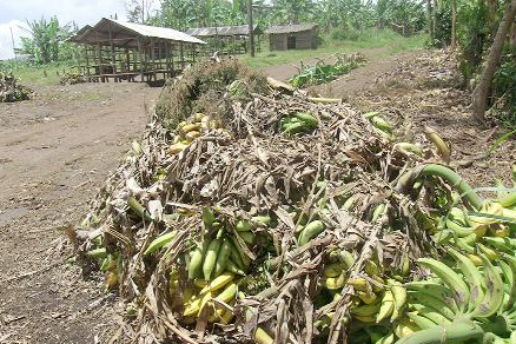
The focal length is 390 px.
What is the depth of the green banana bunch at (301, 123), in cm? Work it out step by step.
Endpoints: (281, 125), (318, 120)
Physical span: about 36.5 cm
Span in the image = sqrt((318 - 281)^2 + (125 - 120)^2) = 37 px
Depth = focal length * physical span / span in the image = 390 * 36.5 / 37 = 384.7 cm
